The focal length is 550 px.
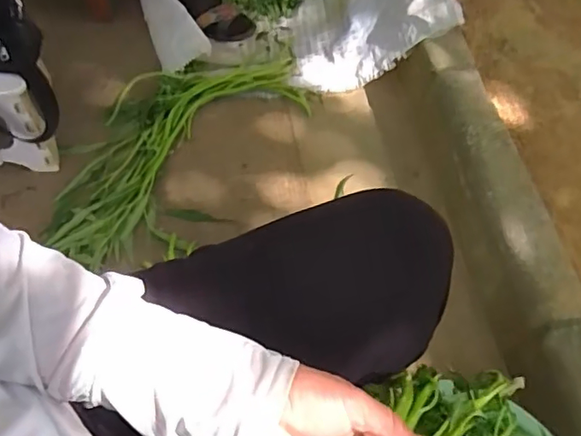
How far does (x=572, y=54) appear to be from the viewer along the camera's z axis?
1.16 meters

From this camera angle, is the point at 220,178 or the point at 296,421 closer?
the point at 296,421

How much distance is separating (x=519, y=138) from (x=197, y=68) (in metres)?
0.64

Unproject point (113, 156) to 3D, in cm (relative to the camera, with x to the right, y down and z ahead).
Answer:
(-31.9, -11.0, 98.2)

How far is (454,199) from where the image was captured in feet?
3.23

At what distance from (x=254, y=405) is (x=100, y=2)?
1121mm

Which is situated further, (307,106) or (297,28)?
(297,28)

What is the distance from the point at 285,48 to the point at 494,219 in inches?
22.78

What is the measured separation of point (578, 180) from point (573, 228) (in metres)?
0.11

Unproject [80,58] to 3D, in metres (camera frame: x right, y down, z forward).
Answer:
(-0.434, -0.330, 1.129)

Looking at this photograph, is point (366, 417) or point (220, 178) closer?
point (366, 417)

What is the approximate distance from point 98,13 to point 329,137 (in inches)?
23.46

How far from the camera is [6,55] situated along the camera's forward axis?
32.09 inches

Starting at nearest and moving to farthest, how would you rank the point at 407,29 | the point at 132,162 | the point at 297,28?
the point at 132,162, the point at 407,29, the point at 297,28

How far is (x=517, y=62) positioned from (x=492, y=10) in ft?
0.52

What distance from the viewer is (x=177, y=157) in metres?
0.99

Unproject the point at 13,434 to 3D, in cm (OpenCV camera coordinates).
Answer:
(-14.1, 11.0, 27.7)

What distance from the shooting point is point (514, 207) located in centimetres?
84.9

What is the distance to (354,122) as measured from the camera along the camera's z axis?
3.539 feet

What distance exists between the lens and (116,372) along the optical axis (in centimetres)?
31.3

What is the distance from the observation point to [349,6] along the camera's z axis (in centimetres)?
119.7

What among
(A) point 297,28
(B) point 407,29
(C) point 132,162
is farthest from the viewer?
(A) point 297,28

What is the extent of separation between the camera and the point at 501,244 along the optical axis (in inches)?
32.90
